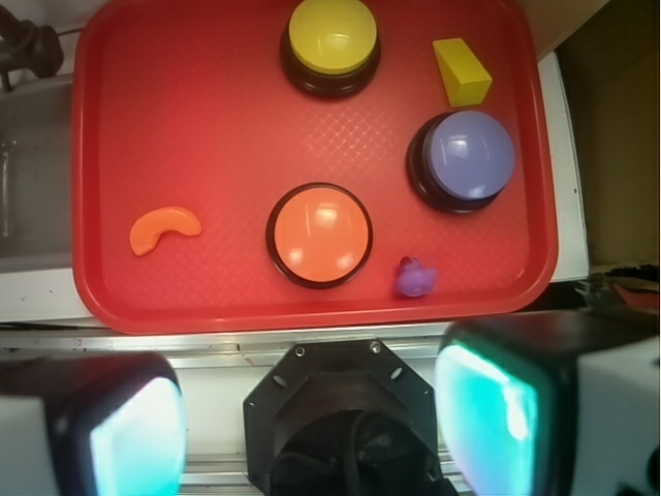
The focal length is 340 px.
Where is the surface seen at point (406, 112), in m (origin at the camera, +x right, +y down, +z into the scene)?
(0.082, -0.125, 0.298)

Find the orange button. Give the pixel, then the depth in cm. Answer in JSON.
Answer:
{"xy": [319, 236], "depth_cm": 25.9}

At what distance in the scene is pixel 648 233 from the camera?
0.869 ft

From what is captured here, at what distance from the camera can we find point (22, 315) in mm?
281

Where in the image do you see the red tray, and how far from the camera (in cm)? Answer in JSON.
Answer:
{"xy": [208, 93], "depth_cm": 29.4}

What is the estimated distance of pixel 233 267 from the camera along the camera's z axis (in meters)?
0.288

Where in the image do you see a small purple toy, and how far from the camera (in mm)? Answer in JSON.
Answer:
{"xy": [414, 277], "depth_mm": 276}

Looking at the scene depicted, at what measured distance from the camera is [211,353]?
11.01 inches

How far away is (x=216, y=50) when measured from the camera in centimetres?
29.7

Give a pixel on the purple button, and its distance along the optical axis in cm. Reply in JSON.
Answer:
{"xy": [470, 157], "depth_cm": 26.9}

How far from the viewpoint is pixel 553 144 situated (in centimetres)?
31.2

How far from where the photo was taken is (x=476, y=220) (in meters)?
0.298

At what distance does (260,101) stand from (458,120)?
0.167 m

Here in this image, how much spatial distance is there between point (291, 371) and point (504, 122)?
0.288m

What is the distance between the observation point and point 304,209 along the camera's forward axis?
260 mm

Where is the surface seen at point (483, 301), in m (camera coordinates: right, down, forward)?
(0.146, 0.042, 0.289)

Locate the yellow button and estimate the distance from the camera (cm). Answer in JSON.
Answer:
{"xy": [331, 33], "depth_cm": 26.5}

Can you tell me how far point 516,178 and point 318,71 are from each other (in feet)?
0.656

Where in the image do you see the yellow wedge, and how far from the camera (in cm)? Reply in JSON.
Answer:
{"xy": [462, 70], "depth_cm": 28.1}

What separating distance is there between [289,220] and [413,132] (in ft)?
0.457
